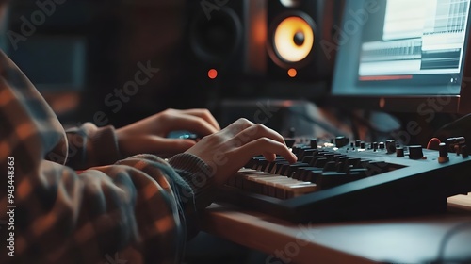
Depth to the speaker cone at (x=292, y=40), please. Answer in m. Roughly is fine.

2.4 metres.

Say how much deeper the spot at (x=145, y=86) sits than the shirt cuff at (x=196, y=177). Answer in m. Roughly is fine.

1.1 metres.

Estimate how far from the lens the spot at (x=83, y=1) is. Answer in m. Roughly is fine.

2.5 metres.

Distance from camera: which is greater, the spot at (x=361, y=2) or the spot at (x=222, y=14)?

The spot at (x=222, y=14).

